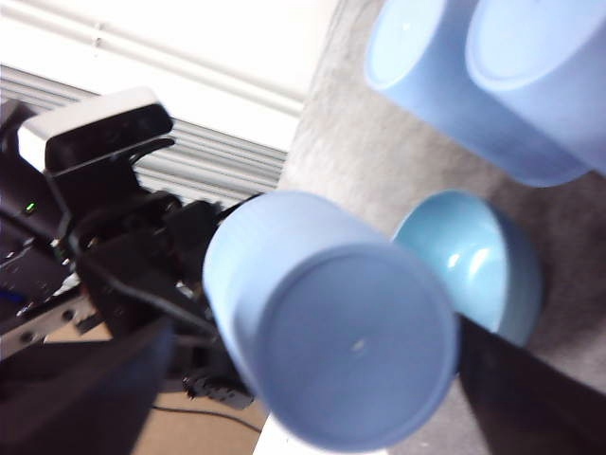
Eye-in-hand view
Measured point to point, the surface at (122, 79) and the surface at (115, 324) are 112 cm apart.
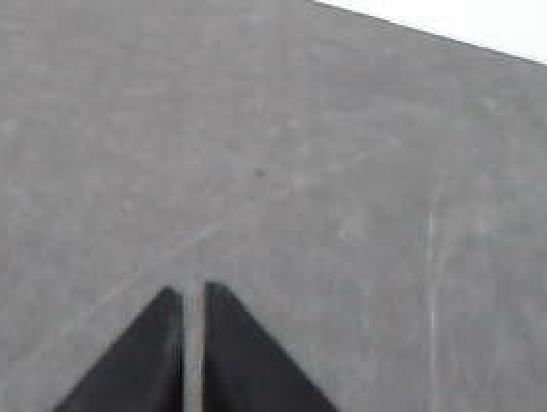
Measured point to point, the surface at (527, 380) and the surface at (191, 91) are 24 cm apart.
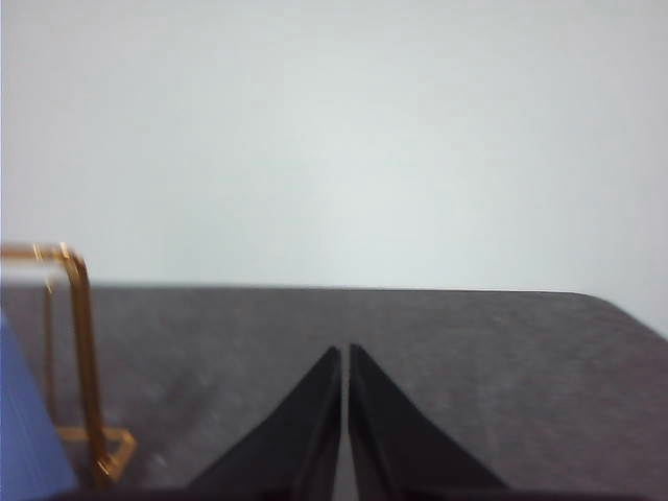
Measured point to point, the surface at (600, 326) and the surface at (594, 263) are 14 cm apart.
